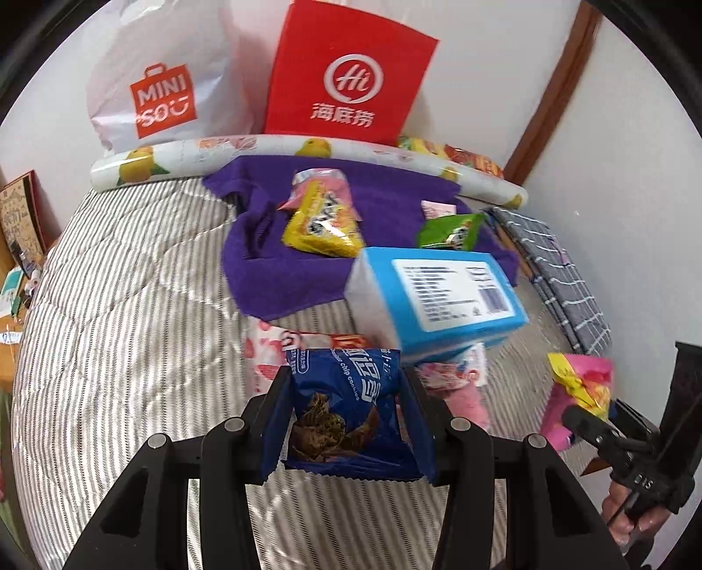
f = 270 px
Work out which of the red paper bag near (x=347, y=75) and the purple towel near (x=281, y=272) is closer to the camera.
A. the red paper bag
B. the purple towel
B
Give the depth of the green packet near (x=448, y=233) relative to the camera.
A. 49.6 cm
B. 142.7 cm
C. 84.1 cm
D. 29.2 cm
D
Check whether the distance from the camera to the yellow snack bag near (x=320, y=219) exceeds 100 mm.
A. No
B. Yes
B
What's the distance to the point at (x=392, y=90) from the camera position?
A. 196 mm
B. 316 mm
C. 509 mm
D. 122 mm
B
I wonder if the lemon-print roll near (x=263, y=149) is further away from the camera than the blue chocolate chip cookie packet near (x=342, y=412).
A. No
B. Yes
B
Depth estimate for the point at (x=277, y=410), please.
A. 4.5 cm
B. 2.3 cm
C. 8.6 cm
C
